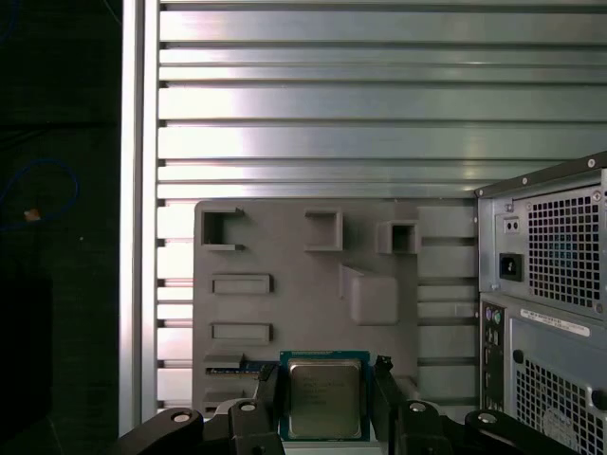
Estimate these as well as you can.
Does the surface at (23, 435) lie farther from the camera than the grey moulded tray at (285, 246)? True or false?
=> true
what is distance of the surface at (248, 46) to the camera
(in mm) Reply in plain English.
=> In camera coordinates, the surface at (248, 46) has a depth of 379 mm.
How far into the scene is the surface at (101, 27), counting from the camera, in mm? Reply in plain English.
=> The surface at (101, 27) appears at a camera distance of 1222 mm.
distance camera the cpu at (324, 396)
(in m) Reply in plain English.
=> In camera coordinates, the cpu at (324, 396) has a depth of 0.144 m.
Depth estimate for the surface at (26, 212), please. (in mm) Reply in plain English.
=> The z-distance from the camera to the surface at (26, 212) is 1213 mm.
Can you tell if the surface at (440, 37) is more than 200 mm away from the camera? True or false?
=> true
